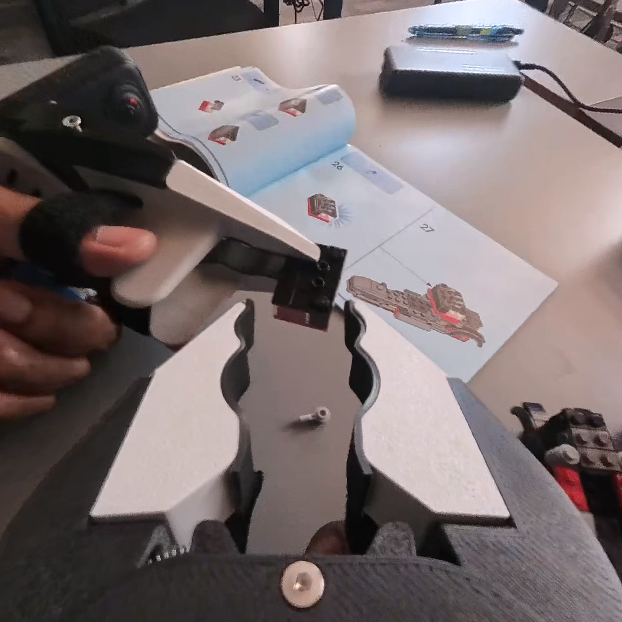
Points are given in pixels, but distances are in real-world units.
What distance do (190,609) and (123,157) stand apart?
14.4 centimetres

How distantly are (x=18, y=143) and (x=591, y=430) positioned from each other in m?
0.26

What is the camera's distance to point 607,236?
27.5 centimetres

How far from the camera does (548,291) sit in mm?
237

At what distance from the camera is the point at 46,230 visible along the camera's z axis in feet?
0.39

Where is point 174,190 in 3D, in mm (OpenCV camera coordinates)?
(-51, -44, 136)

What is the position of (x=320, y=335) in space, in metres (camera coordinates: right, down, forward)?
(0.005, 0.016, 0.207)

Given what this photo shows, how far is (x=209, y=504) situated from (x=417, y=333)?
169 millimetres

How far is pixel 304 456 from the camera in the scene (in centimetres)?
16.7

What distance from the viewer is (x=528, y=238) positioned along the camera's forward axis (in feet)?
0.88

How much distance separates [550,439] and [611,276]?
0.15 meters

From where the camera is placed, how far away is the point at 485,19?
1.669 feet

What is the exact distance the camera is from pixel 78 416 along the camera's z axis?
17.0 cm

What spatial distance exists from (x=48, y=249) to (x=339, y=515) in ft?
0.51

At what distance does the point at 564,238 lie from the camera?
270 millimetres

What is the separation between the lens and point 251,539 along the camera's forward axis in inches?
5.72

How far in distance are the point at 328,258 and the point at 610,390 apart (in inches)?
7.05

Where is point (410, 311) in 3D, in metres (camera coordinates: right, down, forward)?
(0.061, 0.002, 0.221)
